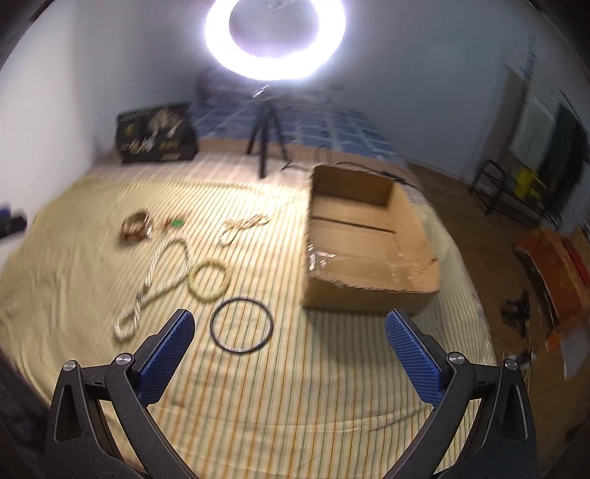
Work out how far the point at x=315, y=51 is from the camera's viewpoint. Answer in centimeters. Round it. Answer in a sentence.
The point at x=315, y=51 has a depth from the camera of 32 cm.
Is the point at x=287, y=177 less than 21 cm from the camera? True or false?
false
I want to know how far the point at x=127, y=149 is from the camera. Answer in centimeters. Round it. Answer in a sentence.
In camera coordinates, the point at x=127, y=149 has a depth of 44 cm.
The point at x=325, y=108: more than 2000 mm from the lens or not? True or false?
false
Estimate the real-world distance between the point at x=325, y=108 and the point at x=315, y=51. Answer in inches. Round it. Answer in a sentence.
From the point at x=325, y=108 to the point at x=315, y=51 it is 32 in.
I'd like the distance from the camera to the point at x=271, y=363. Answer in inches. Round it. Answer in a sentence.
The z-distance from the camera to the point at x=271, y=363 is 8 in.
